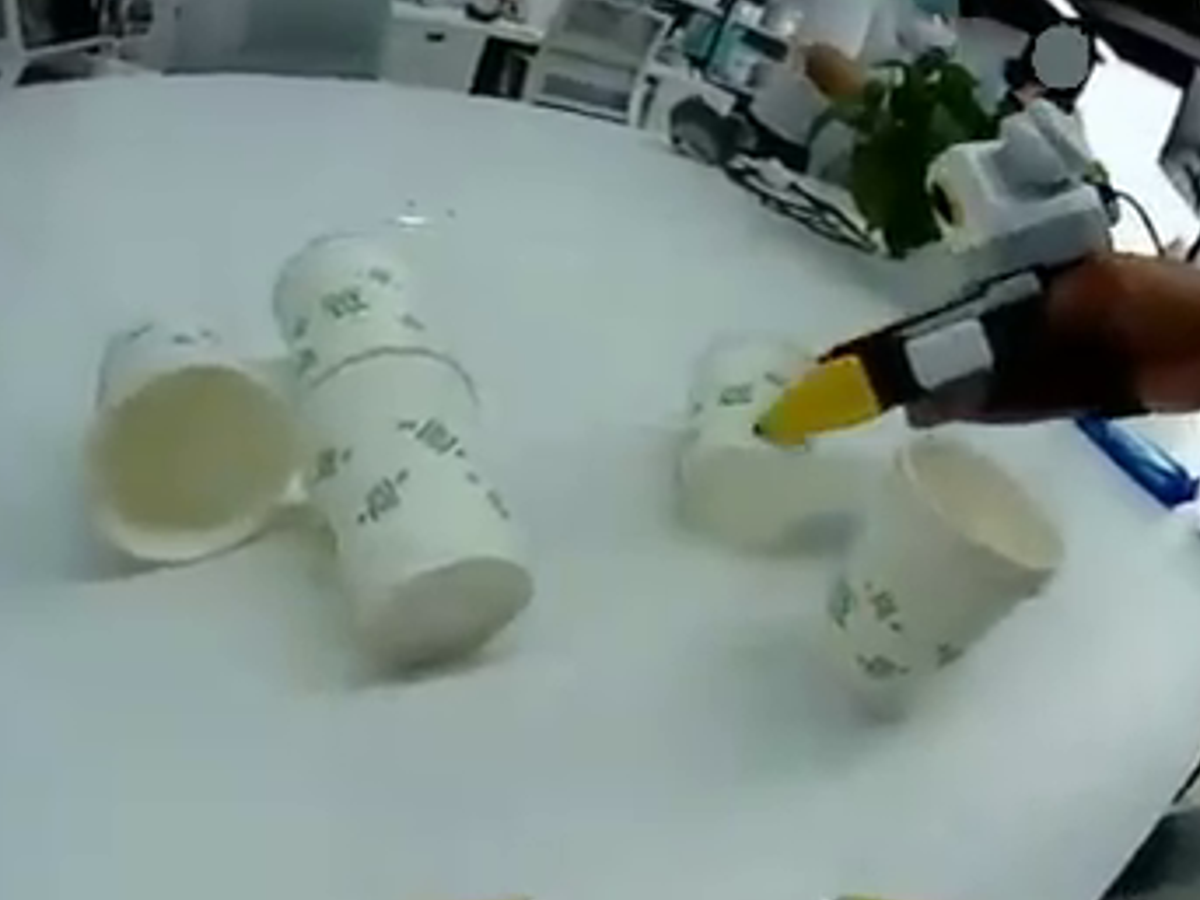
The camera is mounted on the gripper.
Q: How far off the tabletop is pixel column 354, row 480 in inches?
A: Roughly 2.2 inches.
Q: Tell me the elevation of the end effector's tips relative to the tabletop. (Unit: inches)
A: Roughly 3.4 inches.
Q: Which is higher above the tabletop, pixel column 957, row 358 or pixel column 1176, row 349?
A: Pixel column 1176, row 349.
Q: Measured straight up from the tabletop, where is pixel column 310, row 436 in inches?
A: Roughly 2.0 inches.
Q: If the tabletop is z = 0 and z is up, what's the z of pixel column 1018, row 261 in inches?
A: Roughly 6.6 inches.
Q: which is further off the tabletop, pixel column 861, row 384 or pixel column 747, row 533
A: Pixel column 861, row 384.
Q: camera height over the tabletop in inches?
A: Roughly 7.8 inches.
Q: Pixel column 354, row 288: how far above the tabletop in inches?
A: Roughly 2.5 inches.
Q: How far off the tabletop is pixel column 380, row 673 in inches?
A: Roughly 0.0 inches.
